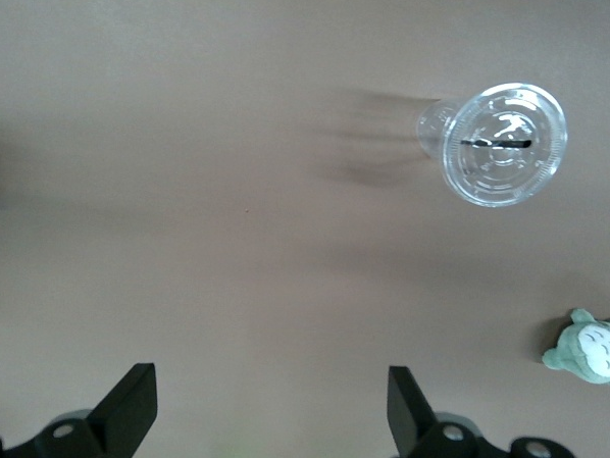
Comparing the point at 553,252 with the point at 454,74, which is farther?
the point at 553,252

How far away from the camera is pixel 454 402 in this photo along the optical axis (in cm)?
58.7

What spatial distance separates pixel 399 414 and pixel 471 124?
9.78 inches

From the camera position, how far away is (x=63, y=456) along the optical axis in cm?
9.5

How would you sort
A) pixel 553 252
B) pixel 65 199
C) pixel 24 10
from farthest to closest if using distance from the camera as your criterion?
pixel 553 252, pixel 65 199, pixel 24 10

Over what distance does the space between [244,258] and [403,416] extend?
1.263ft

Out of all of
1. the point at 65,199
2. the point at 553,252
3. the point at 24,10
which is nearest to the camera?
the point at 24,10

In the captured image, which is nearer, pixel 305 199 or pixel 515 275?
pixel 305 199

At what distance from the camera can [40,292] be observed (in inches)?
19.74

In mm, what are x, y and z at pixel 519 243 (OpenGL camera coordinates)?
(273, -18, -500)

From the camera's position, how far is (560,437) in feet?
2.033

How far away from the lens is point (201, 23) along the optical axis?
0.402 meters

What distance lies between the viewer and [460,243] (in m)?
0.497

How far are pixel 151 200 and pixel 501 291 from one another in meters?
0.461

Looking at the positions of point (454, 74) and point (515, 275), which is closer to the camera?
point (454, 74)

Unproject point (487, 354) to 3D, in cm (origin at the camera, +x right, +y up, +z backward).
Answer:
(25.9, -17.9, -55.9)

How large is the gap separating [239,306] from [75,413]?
307 mm

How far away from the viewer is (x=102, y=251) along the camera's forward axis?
485 mm

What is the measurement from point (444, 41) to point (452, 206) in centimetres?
18.5

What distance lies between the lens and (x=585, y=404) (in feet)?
1.959

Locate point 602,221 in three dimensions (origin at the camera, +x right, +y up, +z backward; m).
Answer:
(0.373, 0.009, -0.493)

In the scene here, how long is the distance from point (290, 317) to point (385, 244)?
0.521 feet

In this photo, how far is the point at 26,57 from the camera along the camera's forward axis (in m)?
0.407
